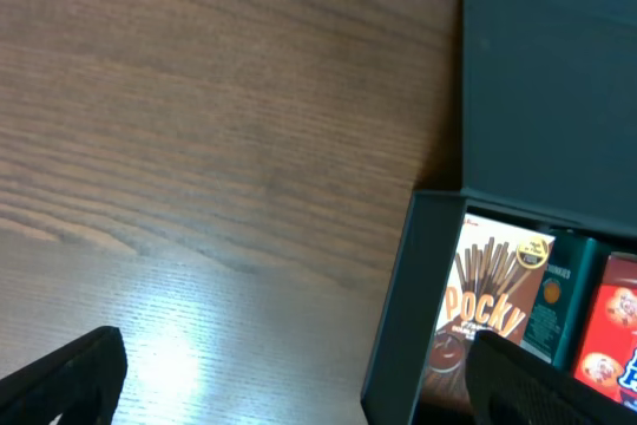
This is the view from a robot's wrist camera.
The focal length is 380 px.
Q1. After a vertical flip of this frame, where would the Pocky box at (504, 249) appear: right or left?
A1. Right.

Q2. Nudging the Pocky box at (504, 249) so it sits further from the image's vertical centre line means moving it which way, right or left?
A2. Right.

